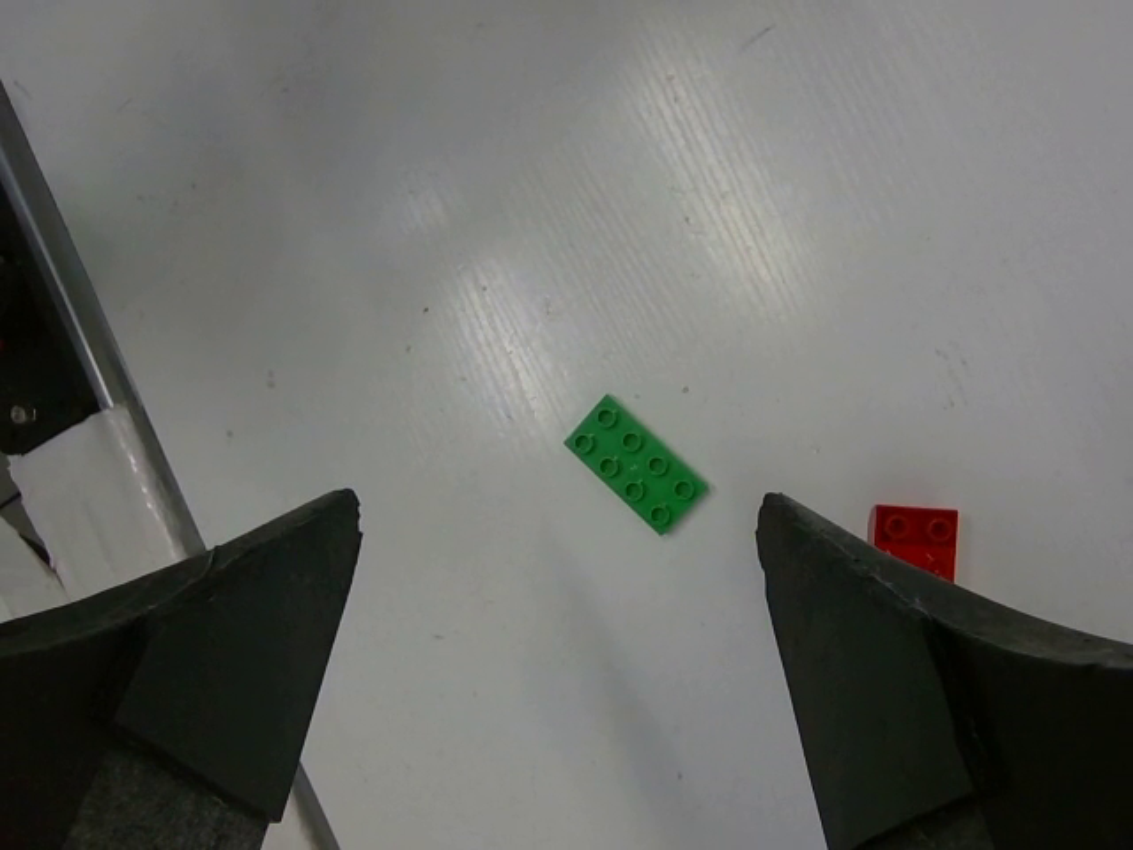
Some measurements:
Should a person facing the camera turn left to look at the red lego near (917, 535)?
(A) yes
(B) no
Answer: A
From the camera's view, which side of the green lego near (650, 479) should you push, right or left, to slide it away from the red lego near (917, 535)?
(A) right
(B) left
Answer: A
